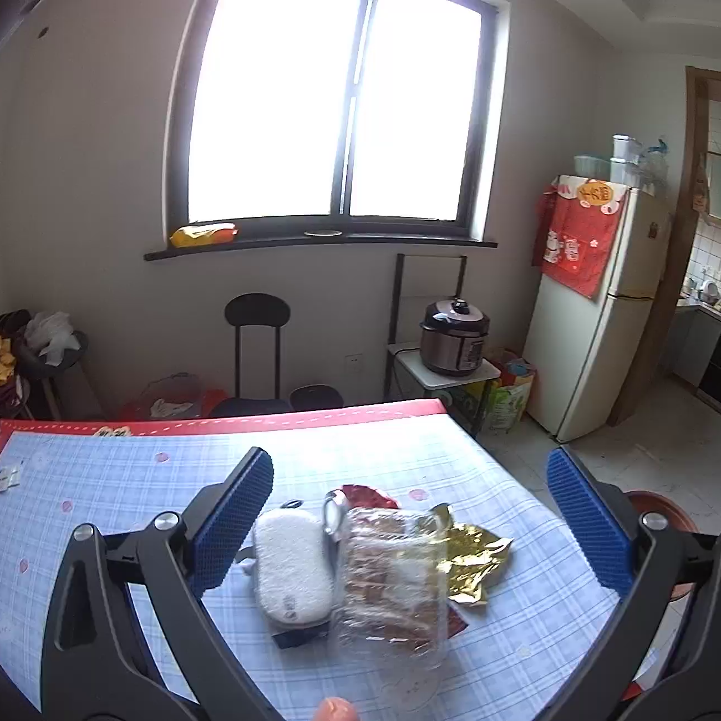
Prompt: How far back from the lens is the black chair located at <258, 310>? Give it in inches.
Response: The camera is 42.5 in from the black chair located at <258, 310>.

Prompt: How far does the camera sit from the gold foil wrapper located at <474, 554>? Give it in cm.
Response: 39.4 cm, roughly.

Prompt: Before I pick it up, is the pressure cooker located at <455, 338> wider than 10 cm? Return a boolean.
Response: True

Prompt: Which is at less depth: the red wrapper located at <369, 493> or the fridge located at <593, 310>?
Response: That would be the red wrapper.

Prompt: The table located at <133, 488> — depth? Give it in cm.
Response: Roughly 38.5 cm from the viewpoint.

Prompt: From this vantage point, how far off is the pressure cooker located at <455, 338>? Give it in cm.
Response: Looks like 130.1 cm.

